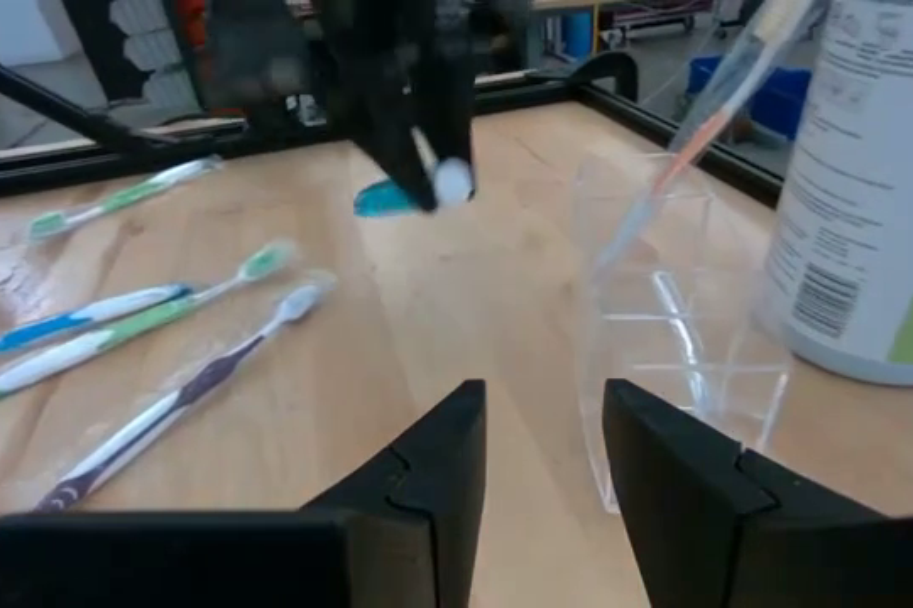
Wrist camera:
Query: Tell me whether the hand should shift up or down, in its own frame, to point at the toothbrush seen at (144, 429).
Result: down
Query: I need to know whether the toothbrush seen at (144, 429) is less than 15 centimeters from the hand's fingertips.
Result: no
